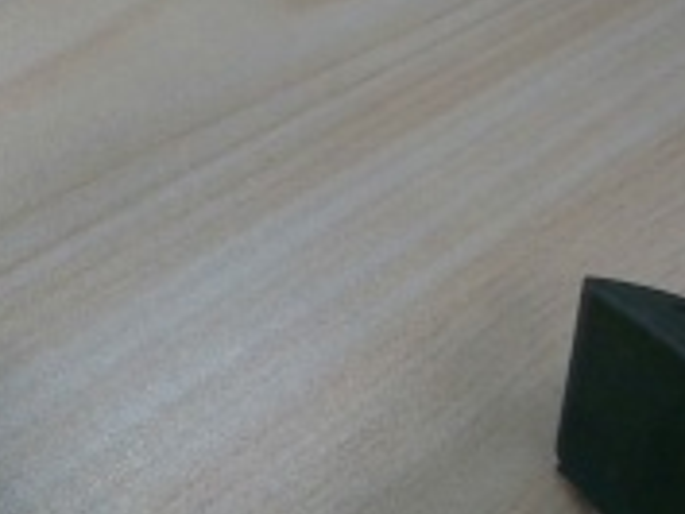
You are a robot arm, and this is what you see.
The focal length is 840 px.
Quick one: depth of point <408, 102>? Roughly 0.138 metres.
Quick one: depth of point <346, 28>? Roughly 0.143 metres.
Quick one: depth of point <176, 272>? Roughly 0.115 metres.
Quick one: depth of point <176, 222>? Roughly 0.119 metres.
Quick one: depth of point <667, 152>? Roughly 0.141 metres.
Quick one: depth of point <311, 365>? Roughly 0.112 metres.
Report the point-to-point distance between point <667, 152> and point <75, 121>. Roughly 0.091 metres.
